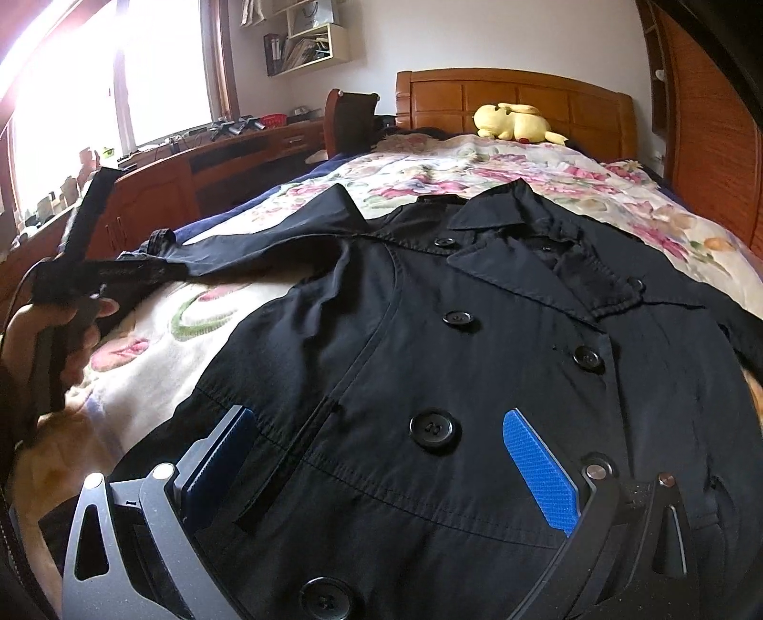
Q: How wide is the large button at (x=435, y=428), so I know how far to open the claw? In centimetres, please.
A: 2.2
Q: Along the viewing direction, how far away is the large button at (x=435, y=428)? In centimetres, please.
A: 13.3
Q: How far away does the wooden desk at (x=215, y=162) sit from the point where this was shot? In centimetres, please.
A: 107.0
Q: nearer the camera? the black double-breasted coat at (x=477, y=344) or the wooden headboard at (x=515, y=98)
A: black double-breasted coat
